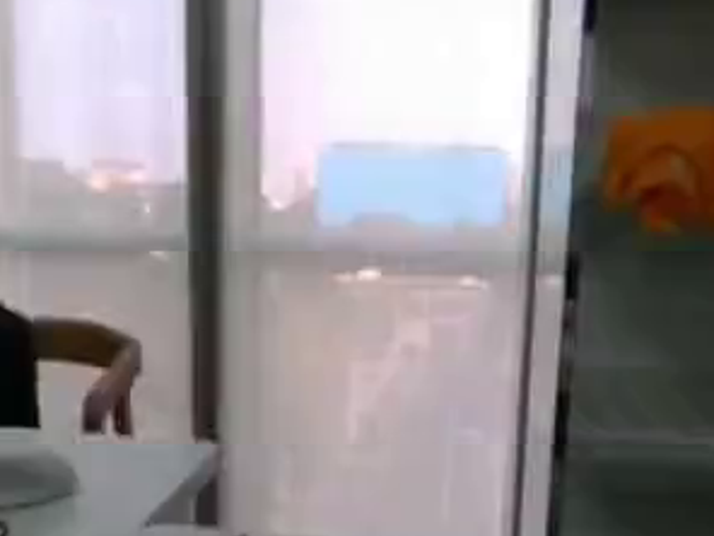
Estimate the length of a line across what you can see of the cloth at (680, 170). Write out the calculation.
True size ≈ 15.2 cm
Edge pixels: (680, 109), (680, 230)
Size in the image = 230 − 109 = 121 px
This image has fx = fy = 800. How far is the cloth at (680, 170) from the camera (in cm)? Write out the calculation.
Distance from the camera = focal length × true size / size in the image = 800 × 15.2 / 121 = 100.5 cm
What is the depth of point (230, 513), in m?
1.85
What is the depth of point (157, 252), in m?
1.79
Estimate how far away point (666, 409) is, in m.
1.20
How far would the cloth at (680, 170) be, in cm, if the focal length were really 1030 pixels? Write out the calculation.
Distance from the camera = focal length × true size / size in the image = 1030 × 15.2 / 121 = 129.4 cm
